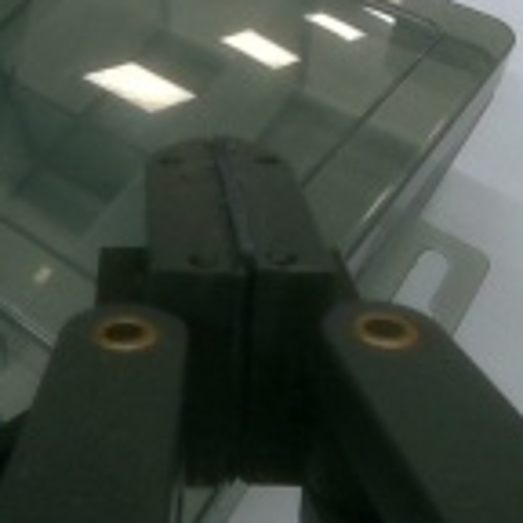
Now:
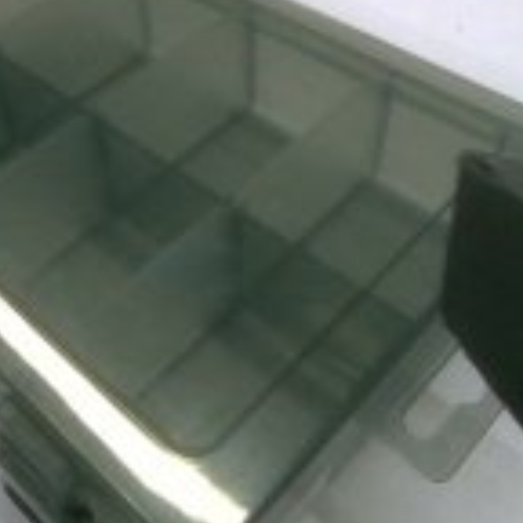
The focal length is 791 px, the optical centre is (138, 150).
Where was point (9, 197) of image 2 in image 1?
out of view
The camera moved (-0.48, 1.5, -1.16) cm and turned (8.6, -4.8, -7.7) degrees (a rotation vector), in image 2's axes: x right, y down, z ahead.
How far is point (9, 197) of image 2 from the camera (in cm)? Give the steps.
In image 1: out of view, so can't triangulate
Depth ≈ 19.7 cm
